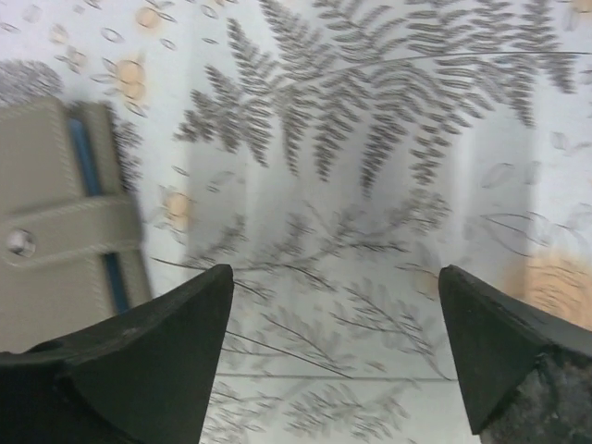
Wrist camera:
The sideways correction needed to align the end effector with the grey card holder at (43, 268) is 4.5 inches to the left.
The side offset from the fingertips to the strap works out to 3.7 inches to the left.
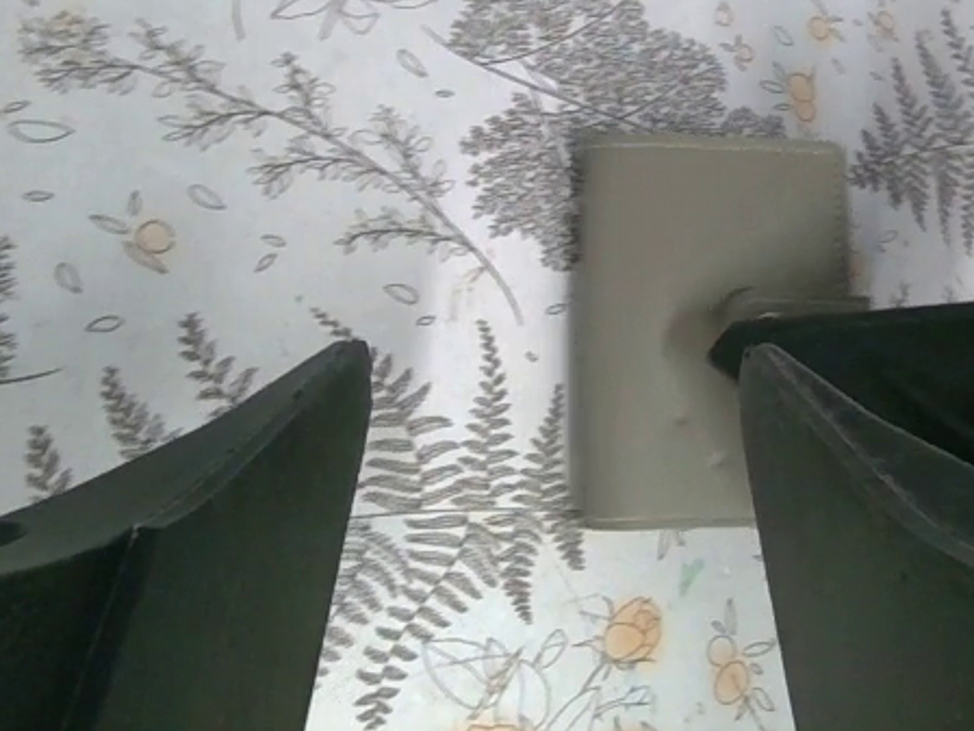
The sideways correction needed to align the end effector with the grey card holder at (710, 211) is 1.5 inches to the right.
